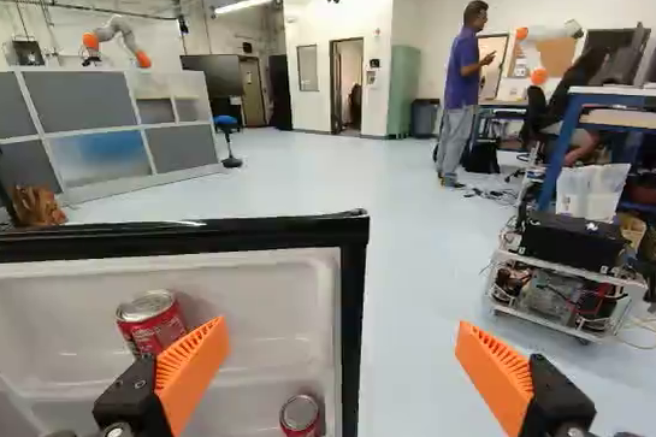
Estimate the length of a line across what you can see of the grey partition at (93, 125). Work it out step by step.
Real size ≈ 125.9 cm
Edges: (93, 70), (93, 198)
Apparent size = 198 - 70 = 128 px
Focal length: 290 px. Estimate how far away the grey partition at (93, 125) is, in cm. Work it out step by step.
Depth = focal length * real size / apparent size = 290 * 125.9 / 128 = 285.2 cm
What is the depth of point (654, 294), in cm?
152.6
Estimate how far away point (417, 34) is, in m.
6.10
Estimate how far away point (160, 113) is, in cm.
334.7
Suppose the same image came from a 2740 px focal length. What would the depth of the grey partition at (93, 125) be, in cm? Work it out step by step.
Depth = focal length * real size / apparent size = 2740 * 125.9 / 128 = 2695.0 cm
